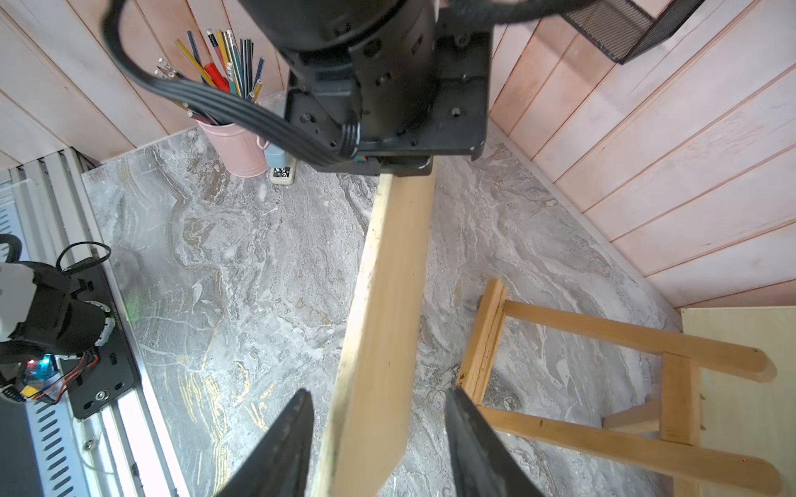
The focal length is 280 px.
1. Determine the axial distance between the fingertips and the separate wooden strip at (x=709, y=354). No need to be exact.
10 centimeters
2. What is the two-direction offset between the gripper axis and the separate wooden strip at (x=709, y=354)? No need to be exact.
25 centimeters right; 8 centimeters down
